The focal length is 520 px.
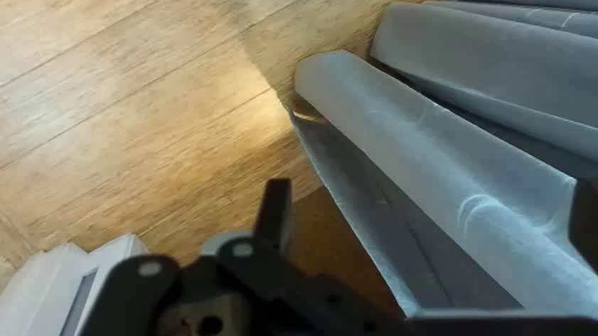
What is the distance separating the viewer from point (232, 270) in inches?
4.38

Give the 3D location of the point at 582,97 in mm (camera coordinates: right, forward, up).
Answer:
(287, 506, 71)

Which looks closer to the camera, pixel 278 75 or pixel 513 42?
pixel 513 42

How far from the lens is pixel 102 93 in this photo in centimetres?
114.2

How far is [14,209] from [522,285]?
1155 mm

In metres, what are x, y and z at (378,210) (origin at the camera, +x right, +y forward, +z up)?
(0.100, 0.647, -0.053)

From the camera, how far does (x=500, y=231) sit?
0.38 meters

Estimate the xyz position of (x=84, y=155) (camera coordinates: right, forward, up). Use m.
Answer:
(-0.470, 1.184, 0.028)

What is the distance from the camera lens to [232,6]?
1.12 meters

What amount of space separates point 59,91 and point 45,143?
118 millimetres

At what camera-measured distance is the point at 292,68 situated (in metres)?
1.19

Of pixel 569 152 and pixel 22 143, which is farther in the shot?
pixel 22 143

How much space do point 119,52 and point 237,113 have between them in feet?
0.92

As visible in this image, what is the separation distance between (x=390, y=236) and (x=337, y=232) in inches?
30.56

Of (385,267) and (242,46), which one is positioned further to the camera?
(242,46)

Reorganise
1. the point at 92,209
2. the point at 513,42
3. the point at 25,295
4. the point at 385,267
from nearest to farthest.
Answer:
1. the point at 385,267
2. the point at 513,42
3. the point at 25,295
4. the point at 92,209

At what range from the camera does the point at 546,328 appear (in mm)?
93

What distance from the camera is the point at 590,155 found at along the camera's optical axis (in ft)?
1.57

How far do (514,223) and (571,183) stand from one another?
0.08 m

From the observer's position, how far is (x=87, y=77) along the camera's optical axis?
1.12m

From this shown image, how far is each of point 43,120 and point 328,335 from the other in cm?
119.6

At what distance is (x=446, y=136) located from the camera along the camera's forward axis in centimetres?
57.9

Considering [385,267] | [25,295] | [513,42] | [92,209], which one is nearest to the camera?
[385,267]
